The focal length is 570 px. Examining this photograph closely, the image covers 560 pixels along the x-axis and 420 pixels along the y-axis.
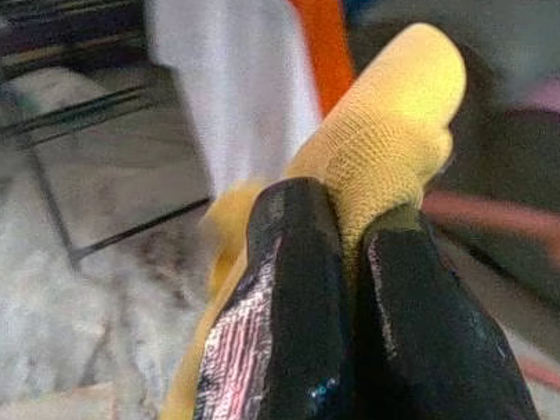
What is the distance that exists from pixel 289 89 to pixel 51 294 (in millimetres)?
736

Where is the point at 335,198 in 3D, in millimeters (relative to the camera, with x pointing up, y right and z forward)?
(2, 8, 85)

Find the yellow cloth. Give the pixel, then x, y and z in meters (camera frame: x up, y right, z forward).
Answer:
[390,130], at (0.013, 0.018, 0.089)

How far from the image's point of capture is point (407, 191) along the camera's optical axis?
86 millimetres

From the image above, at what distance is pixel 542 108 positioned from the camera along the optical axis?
3.006 ft

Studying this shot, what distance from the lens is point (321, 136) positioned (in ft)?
0.31

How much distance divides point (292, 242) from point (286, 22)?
79.1 centimetres

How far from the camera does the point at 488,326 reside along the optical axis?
0.06 m

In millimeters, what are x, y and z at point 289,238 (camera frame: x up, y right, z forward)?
(-3, 1, 70)

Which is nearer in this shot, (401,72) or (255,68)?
(401,72)

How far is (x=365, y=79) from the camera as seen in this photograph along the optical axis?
0.10m

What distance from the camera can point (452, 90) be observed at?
10.5cm

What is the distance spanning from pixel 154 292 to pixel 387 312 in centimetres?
121.2

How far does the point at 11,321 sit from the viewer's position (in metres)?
1.17

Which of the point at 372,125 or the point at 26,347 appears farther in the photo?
the point at 26,347

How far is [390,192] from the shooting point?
0.275 ft

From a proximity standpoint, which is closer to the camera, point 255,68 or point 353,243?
point 353,243
